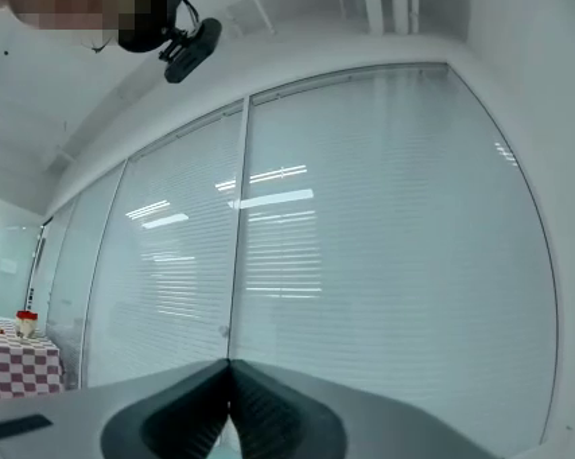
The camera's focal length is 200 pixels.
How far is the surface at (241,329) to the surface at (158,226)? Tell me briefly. Around 26.4 inches.
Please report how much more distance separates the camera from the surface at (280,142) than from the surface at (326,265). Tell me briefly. Just about 9.6 inches.
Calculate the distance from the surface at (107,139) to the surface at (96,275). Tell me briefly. Roughly 70.3 inches.
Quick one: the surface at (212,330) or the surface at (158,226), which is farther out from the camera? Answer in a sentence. The surface at (158,226) sits farther back.
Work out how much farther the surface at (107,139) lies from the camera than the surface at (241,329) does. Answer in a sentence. That's about 42.9 inches.
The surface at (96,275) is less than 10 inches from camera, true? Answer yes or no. no
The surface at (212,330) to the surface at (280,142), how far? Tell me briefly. approx 31.4 inches
